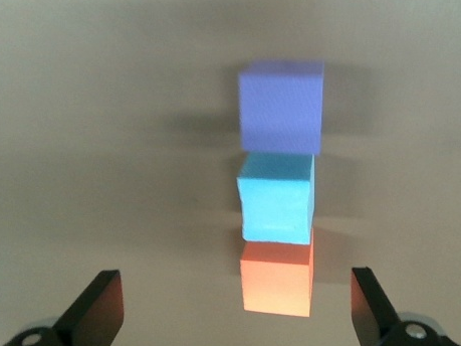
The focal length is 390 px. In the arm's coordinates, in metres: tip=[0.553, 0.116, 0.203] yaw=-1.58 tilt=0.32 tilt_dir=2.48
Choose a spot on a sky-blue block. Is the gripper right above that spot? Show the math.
Sky-blue block: at (274, 181)
Going straight down, the gripper lands at: (282, 149)
Gap right in the image ≈ -0.005 m
Gap up in the image ≈ -0.027 m
Image right, in the arm's axes = (cos(yaw), sin(yaw)) = (cos(-1.58), sin(-1.58)) = (-0.009, -1.000)
Image up, in the arm's axes = (-sin(yaw), cos(yaw)) = (1.000, -0.009)
Move = gap right × image right + gap up × image up = -0.005 × (-0.009, -1.000) + (-0.027) × (1.000, -0.009) = (-0.027, 0.005) m
New position = tip + move = (0.553, 0.116) + (-0.027, 0.005) = (0.526, 0.121) m
Length of the move = √((-0.027)² + 0.005²) = 0.027 m
Lined up (within 0.02 m)? 0.027 ≥ 0.02, so no
